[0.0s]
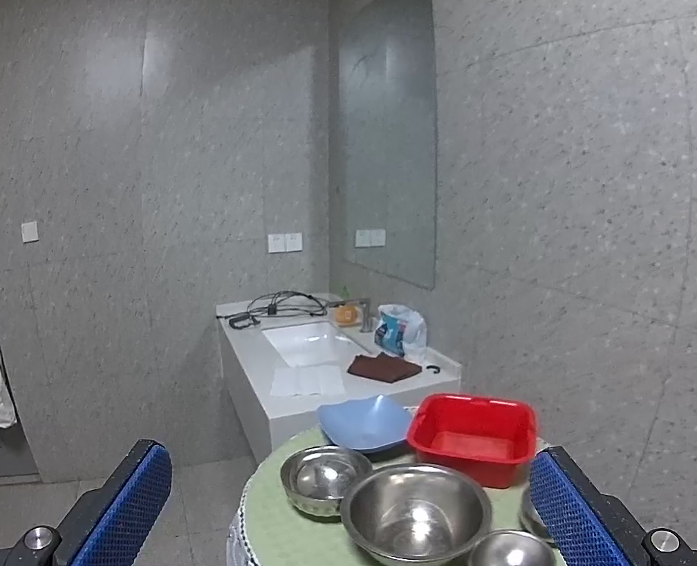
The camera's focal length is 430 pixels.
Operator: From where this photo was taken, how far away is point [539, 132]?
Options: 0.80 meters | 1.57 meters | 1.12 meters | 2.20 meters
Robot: 0.80 meters
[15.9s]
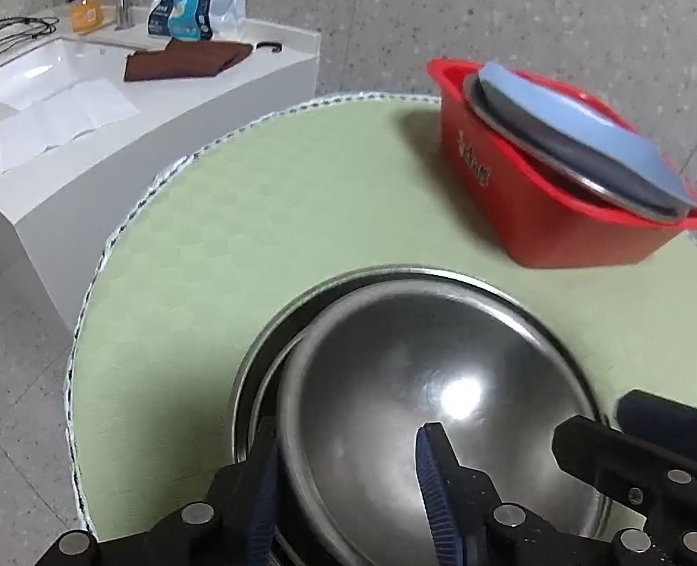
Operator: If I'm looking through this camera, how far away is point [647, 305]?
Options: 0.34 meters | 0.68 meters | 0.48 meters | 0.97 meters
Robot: 0.34 meters
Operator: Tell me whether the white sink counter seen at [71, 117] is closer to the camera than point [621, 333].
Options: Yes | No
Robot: No
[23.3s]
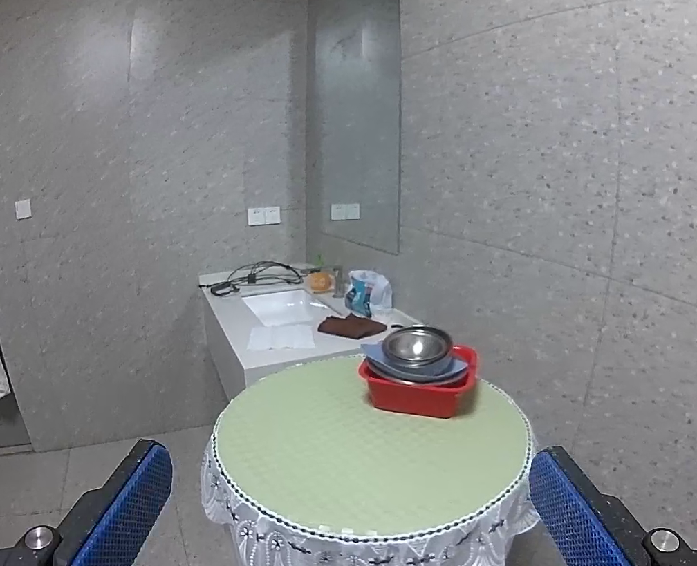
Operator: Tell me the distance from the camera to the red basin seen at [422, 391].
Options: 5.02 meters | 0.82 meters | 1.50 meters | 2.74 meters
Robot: 0.82 meters
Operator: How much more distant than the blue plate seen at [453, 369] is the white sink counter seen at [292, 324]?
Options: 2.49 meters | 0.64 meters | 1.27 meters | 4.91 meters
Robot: 0.64 meters
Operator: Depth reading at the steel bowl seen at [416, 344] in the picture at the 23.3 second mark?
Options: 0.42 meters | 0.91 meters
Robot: 0.91 meters
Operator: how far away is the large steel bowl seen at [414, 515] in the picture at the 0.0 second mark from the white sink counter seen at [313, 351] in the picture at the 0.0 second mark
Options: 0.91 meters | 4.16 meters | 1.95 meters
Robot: 0.91 meters
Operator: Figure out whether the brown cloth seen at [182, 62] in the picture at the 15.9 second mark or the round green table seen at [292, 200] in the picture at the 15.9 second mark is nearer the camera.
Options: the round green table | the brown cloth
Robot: the round green table
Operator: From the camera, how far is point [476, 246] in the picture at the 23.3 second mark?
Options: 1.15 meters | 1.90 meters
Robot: 1.15 meters
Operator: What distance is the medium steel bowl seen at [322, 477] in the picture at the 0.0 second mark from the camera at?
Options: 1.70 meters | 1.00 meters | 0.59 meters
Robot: 0.59 meters
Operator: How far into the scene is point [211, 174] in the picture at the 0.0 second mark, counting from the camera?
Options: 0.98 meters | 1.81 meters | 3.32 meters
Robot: 1.81 meters
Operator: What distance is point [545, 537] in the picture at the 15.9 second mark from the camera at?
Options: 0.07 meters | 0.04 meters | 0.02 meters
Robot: 0.07 meters
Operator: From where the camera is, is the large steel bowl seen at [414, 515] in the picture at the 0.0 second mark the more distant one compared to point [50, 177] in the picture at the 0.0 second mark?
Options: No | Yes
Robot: No
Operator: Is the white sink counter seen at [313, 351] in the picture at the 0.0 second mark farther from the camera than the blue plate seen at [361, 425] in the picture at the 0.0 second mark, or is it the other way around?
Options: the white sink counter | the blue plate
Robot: the white sink counter
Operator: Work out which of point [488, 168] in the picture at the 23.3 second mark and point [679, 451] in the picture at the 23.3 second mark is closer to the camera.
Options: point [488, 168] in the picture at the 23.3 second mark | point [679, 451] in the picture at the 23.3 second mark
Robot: point [679, 451] in the picture at the 23.3 second mark
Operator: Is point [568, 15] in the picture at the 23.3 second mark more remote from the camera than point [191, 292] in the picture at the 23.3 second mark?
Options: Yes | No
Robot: No
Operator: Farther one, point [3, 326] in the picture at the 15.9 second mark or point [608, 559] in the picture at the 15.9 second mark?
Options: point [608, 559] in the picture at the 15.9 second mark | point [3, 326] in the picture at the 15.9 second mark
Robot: point [3, 326] in the picture at the 15.9 second mark
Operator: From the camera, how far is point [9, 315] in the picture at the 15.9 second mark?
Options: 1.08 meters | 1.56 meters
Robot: 1.08 meters
